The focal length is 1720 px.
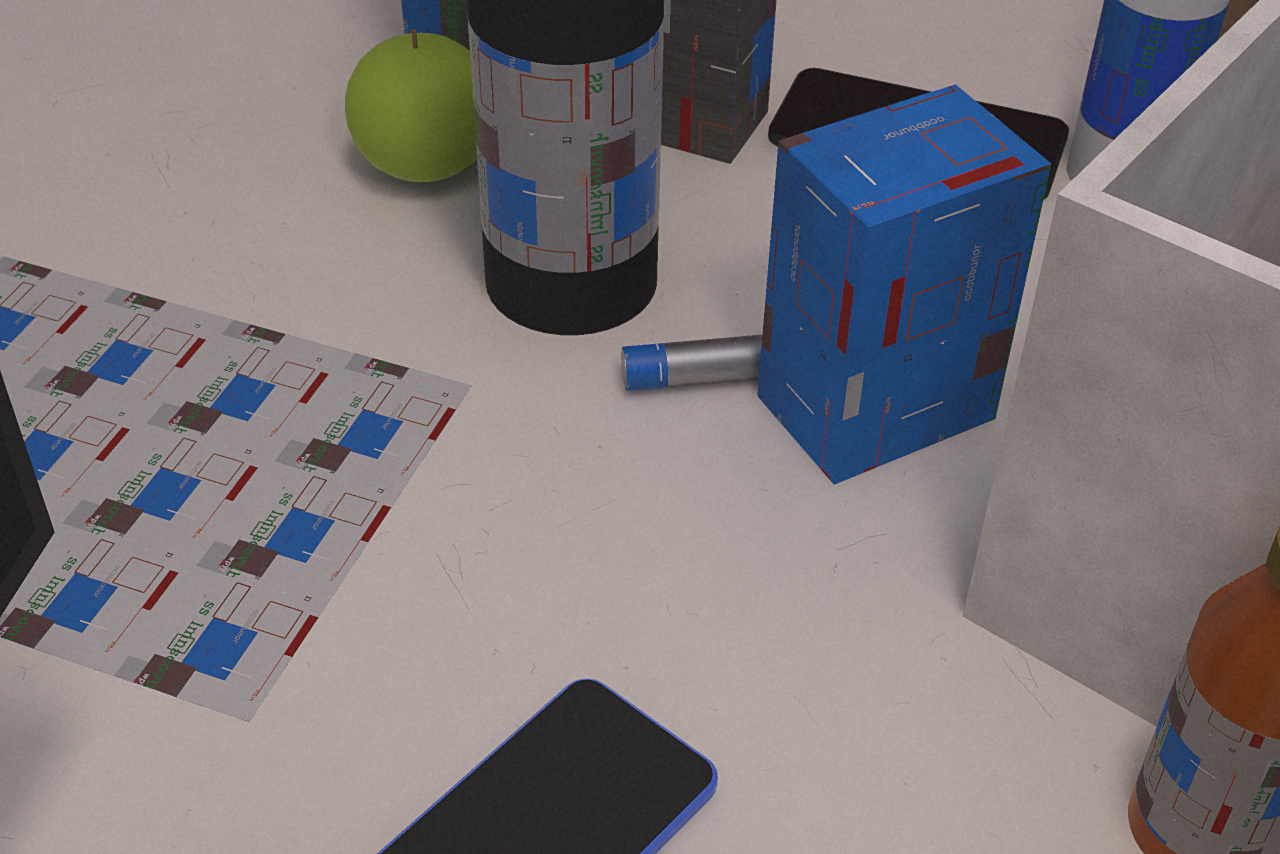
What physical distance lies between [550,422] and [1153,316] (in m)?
0.317

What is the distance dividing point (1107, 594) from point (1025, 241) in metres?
0.161

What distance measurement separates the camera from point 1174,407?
589 mm

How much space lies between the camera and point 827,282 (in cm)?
71.9

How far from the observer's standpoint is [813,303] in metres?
0.736

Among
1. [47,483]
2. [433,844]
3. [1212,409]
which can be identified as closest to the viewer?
[1212,409]

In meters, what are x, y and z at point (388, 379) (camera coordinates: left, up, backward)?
(0.121, 0.023, -0.824)

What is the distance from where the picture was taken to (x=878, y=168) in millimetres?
701

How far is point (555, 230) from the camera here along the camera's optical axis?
2.635 feet

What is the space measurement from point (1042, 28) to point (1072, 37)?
0.064 ft

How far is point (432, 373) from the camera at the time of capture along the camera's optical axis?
2.716ft

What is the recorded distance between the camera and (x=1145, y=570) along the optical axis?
641 mm

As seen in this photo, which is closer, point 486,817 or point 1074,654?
point 486,817

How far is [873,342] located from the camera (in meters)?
0.724

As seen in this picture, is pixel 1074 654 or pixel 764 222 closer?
pixel 1074 654

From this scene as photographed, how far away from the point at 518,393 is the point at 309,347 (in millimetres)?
108

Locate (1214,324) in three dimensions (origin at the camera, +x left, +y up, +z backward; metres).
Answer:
(-0.187, 0.033, -0.559)

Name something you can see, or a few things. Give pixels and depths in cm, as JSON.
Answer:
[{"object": "battery", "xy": [691, 362], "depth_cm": 80.9}]
